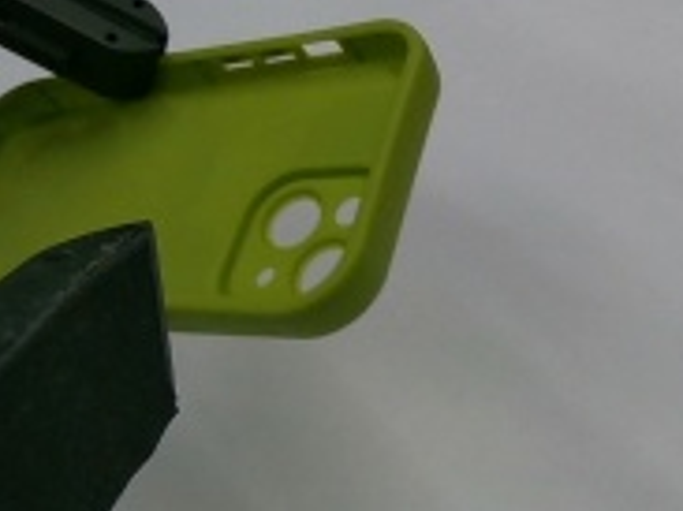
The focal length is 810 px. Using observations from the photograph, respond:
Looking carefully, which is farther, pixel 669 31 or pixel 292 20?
pixel 292 20

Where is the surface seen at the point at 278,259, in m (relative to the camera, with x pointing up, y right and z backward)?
(-0.001, -0.012, -0.174)

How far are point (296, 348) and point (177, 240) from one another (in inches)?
4.77

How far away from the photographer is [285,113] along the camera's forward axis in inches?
7.82

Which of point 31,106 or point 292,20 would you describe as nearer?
point 31,106

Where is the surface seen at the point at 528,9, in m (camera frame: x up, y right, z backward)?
(0.151, 0.114, -0.476)

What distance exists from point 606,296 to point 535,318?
0.029 metres

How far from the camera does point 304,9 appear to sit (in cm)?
52.1

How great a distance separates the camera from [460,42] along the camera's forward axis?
1.500ft

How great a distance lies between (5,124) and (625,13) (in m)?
0.348

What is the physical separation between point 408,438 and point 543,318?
68 mm

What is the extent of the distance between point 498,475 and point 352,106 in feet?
0.420

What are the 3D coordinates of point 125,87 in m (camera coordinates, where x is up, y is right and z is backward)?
(0.045, -0.056, -0.225)

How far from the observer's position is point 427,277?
1.051ft

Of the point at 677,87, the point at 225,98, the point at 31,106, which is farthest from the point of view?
the point at 677,87

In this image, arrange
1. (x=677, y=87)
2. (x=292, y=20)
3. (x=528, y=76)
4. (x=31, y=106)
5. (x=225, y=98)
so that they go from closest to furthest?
(x=225, y=98), (x=31, y=106), (x=677, y=87), (x=528, y=76), (x=292, y=20)

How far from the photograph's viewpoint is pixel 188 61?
0.724 ft

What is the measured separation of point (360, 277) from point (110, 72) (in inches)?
4.09

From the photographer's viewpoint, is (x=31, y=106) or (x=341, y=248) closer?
(x=341, y=248)

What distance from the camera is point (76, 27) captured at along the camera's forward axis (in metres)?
0.214

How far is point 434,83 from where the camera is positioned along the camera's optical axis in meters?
0.178

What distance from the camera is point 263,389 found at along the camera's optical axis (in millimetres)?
294

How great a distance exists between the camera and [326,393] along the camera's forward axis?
28.8 centimetres
